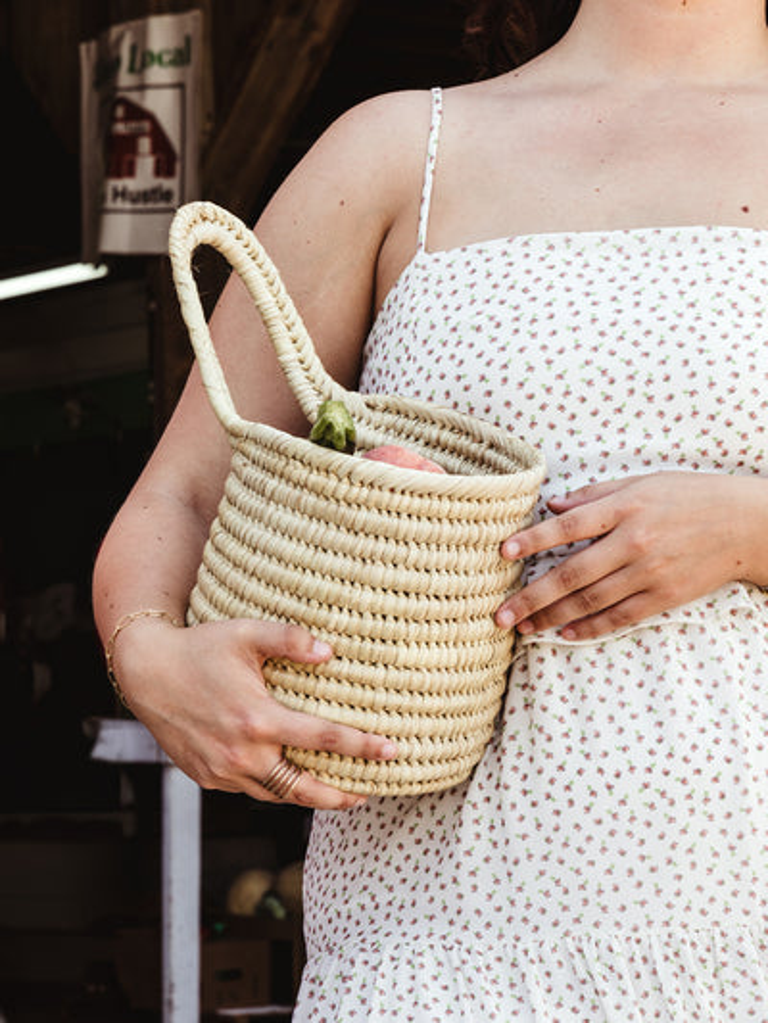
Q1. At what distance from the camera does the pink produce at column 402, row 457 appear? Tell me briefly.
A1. Somewhere near 4.4 ft.

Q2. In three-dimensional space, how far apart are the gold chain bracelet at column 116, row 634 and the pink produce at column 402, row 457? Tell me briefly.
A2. Close to 0.7 ft.

